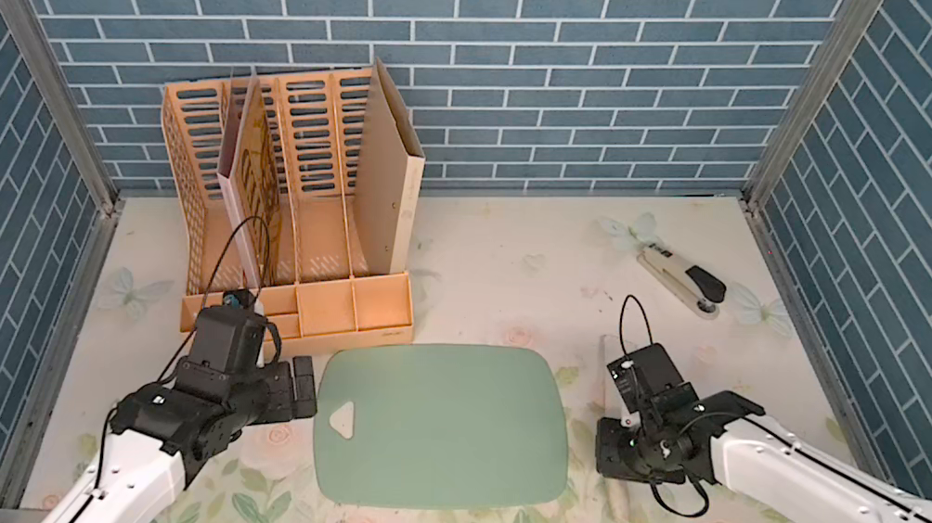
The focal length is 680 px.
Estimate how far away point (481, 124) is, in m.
1.156
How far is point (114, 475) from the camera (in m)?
0.512
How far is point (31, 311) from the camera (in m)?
1.029
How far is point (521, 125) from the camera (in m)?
1.160
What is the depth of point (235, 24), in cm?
101.1
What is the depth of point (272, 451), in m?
0.926
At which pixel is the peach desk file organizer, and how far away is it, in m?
(301, 197), 1.206 m
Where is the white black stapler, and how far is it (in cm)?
(692, 286), 107.4 cm
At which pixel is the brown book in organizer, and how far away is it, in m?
(247, 162), 0.901 m
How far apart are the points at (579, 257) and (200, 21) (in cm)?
70.4
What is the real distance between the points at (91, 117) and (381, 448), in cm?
72.8
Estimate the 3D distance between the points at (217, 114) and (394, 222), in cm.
29.2
